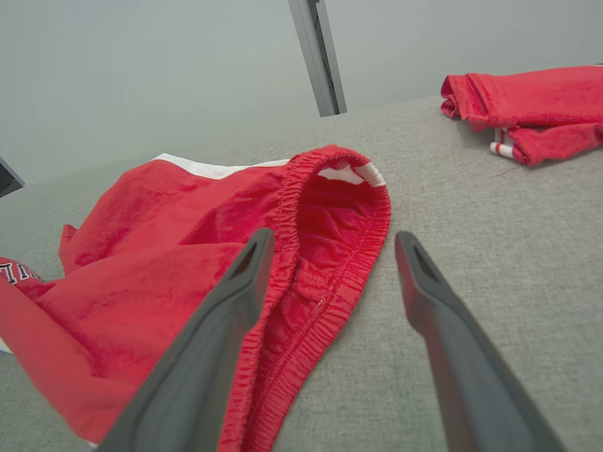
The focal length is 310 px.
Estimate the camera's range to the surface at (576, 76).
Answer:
8.8in
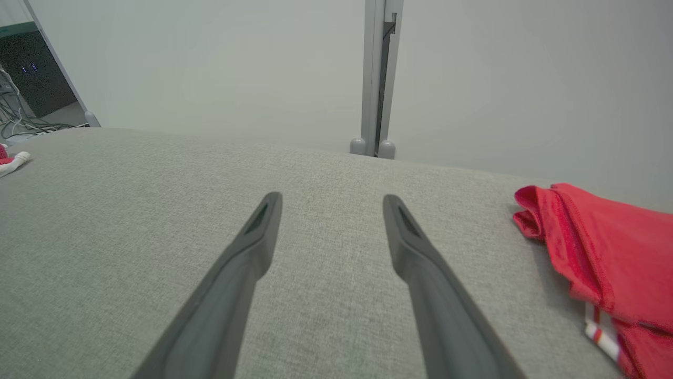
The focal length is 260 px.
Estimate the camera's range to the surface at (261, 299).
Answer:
6.7in
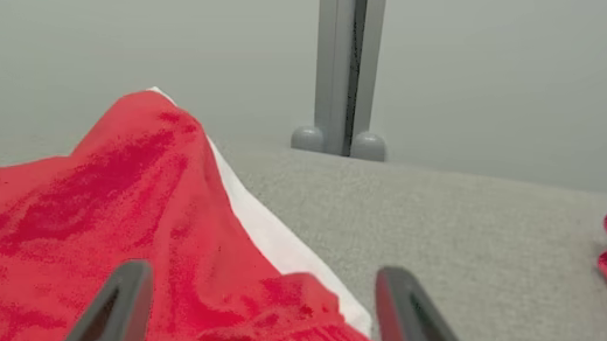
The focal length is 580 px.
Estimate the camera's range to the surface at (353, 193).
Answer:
12.7in
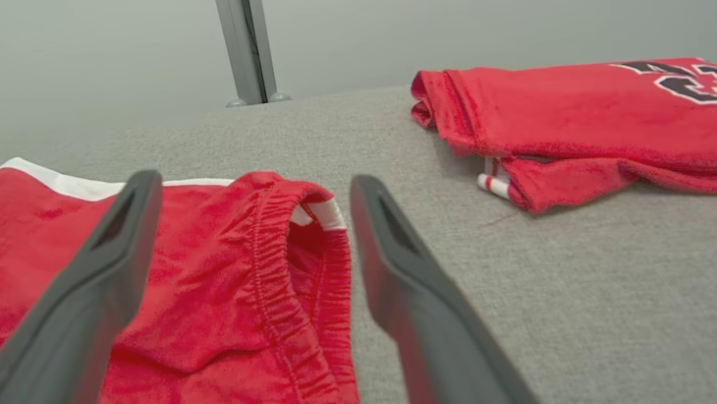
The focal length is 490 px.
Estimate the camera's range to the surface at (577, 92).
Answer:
12.6in
